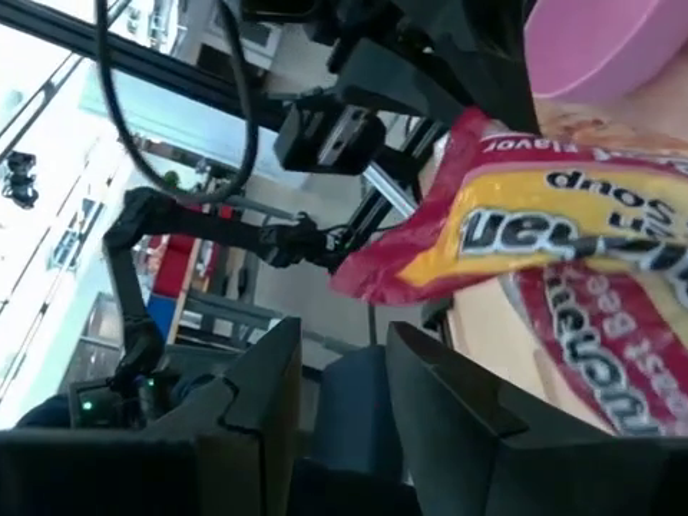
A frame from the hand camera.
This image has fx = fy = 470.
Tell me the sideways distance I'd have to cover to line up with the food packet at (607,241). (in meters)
right by 0.054m
